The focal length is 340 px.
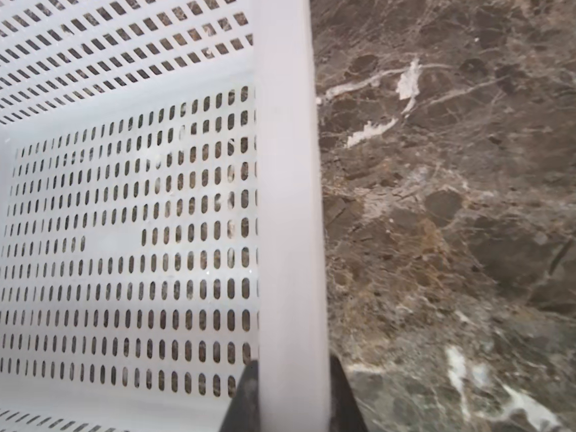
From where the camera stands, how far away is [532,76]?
15.5 centimetres

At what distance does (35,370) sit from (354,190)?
25.4 centimetres

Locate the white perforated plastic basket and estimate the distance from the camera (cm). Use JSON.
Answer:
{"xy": [122, 221], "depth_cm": 24.2}

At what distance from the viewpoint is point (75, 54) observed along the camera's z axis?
210 millimetres

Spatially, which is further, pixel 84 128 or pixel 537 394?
pixel 84 128

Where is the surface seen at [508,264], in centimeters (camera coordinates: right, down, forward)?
(9.8, 2.0, 15.2)

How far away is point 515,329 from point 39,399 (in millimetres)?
285

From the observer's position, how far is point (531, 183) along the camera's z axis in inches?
5.96

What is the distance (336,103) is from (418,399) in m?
0.145

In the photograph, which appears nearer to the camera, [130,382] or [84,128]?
[130,382]

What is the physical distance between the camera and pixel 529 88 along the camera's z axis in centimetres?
15.5

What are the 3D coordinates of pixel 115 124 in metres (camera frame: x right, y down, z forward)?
(-0.130, -0.065, 0.253)

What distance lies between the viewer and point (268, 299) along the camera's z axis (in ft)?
0.259

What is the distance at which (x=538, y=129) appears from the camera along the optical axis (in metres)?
0.152

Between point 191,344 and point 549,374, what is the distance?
0.176m

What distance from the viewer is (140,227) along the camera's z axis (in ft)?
0.767

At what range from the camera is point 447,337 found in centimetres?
15.9
